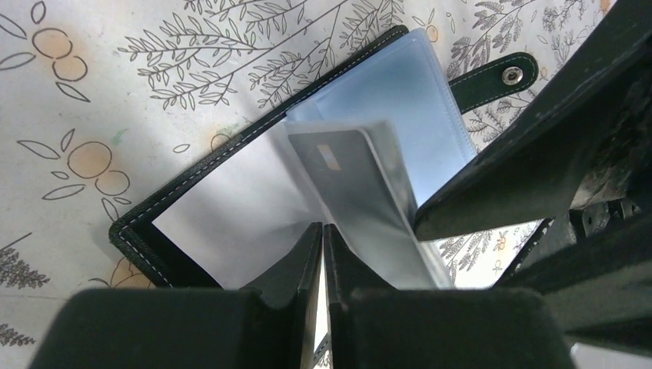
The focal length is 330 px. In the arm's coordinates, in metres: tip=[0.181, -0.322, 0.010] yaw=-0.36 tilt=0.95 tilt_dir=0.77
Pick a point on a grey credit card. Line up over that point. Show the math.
Grey credit card: at (341, 165)
Spot straight below the gripper: (322, 229)
Offset right in the image ≈ -0.009 m (measured parallel to the ground, though from here the point appears right of the landing spot)
Offset up in the image ≈ 0.029 m
Image right, in the arm's axes = (cos(yaw), sin(yaw)) = (cos(-0.36), sin(-0.36)) = (0.936, -0.352)
Image up, in the arm's axes = (-sin(yaw), cos(yaw)) = (0.352, 0.936)
Move = offset right × image right + offset up × image up = -0.009 × (0.936, -0.352) + 0.029 × (0.352, 0.936) = (0.002, 0.030) m
New position = tip + move = (0.181, -0.322) + (0.002, 0.030) = (0.183, -0.292) m
Distance to move = √(0.002² + 0.030²) = 0.030 m
Lined up already (within 0.02 m)? 0.030 ≥ 0.02, so no
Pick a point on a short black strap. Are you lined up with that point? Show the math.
Short black strap: at (492, 76)
Spot straight below the gripper: (322, 229)
Offset right in the image ≈ 0.113 m
Offset up in the image ≈ 0.084 m
Image right, in the arm's axes = (cos(yaw), sin(yaw)) = (cos(-0.36), sin(-0.36)) = (0.936, -0.352)
Image up, in the arm's axes = (-sin(yaw), cos(yaw)) = (0.352, 0.936)
Move = offset right × image right + offset up × image up = 0.113 × (0.936, -0.352) + 0.084 × (0.352, 0.936) = (0.135, 0.039) m
New position = tip + move = (0.181, -0.322) + (0.135, 0.039) = (0.316, -0.283) m
Distance to move = √(0.135² + 0.039²) = 0.141 m
Lined up (within 0.02 m)? 0.141 ≥ 0.02, so no
